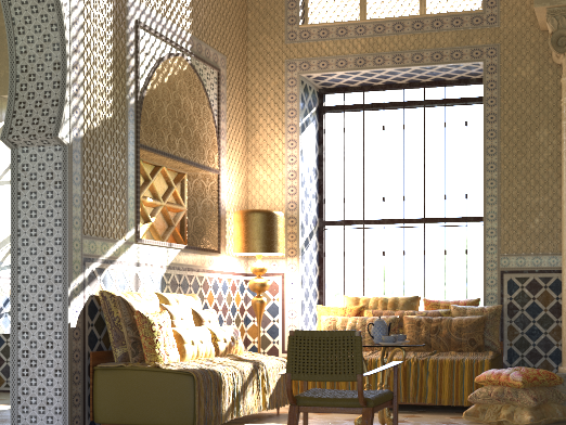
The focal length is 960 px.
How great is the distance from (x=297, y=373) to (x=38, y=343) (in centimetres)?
369

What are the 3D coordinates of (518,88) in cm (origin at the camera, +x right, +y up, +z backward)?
(338, 178, -1380)

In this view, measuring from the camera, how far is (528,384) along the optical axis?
11.0m

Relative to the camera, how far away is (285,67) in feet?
49.4

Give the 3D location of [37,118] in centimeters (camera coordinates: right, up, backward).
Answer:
(-256, 96, -1044)

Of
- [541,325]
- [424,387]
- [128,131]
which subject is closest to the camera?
[128,131]

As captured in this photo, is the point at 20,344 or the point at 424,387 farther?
the point at 424,387

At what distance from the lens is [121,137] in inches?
454

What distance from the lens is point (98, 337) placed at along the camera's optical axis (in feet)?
35.4

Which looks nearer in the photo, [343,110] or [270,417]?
[270,417]

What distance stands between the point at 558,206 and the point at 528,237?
2.00 feet

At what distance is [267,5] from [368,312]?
5.06 m

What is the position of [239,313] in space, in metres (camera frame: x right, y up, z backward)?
(-0.66, -1.54, -14.58)

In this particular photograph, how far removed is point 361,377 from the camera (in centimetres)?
762

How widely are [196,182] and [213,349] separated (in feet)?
9.75

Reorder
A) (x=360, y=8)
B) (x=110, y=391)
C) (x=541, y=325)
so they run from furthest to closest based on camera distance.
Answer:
(x=360, y=8) → (x=541, y=325) → (x=110, y=391)

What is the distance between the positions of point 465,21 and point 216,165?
4.19 m

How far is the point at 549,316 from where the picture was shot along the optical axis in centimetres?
1332

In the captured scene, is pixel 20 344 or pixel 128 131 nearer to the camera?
pixel 20 344

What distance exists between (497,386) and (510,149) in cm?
395

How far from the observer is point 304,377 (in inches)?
306

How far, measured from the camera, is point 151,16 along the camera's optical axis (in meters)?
12.3

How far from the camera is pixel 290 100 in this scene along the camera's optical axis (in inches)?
590
